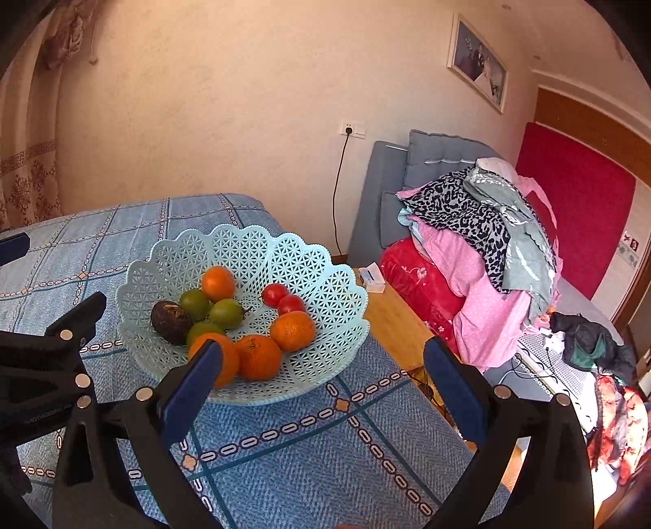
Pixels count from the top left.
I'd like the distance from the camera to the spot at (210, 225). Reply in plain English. The distance between the lens and the spot at (210, 225) is 368 mm.
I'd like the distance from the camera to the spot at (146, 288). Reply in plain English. The distance between the lens and the spot at (146, 288) is 187 mm.
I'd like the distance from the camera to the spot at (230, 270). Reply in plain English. The distance between the lens and the spot at (230, 270) is 275 mm.
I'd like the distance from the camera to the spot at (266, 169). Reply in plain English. The distance between the lens and the spot at (266, 169) is 1166 mm.
